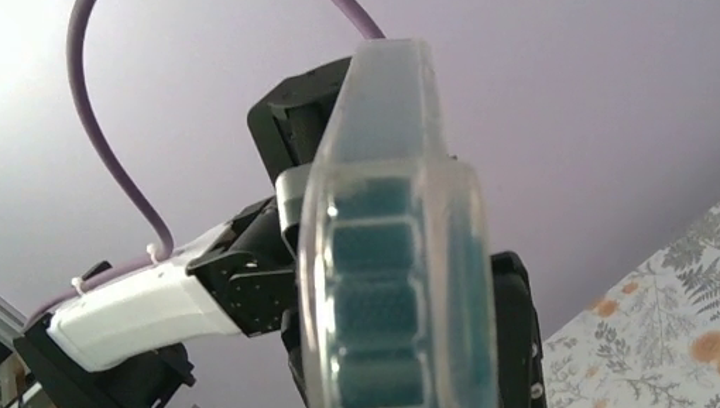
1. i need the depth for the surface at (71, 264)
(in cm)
81.8cm
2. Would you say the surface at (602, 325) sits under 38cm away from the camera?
no
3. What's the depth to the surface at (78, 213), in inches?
31.6in
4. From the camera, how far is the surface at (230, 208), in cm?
80.2cm
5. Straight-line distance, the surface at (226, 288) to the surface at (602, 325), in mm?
552mm
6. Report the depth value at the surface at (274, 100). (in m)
0.291m
